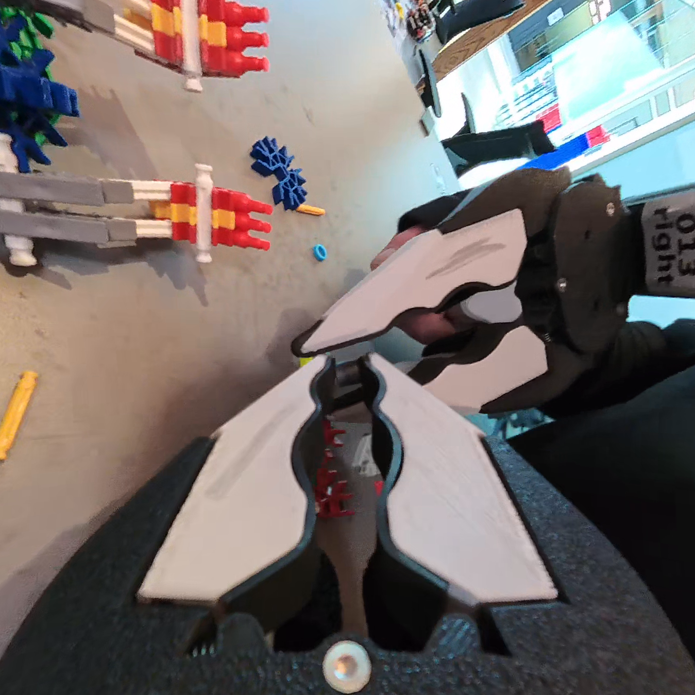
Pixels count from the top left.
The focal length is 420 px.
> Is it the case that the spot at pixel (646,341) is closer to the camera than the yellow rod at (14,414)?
No.
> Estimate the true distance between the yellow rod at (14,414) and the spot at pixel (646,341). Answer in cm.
Around 42.2 cm, point to point.
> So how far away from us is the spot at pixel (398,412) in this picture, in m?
The spot at pixel (398,412) sits about 0.102 m away.
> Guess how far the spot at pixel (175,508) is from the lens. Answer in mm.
I'd say 74 mm.
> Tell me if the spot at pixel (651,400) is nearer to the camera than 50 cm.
Yes.
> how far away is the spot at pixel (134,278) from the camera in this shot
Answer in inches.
The camera is 6.3 in from the spot at pixel (134,278).
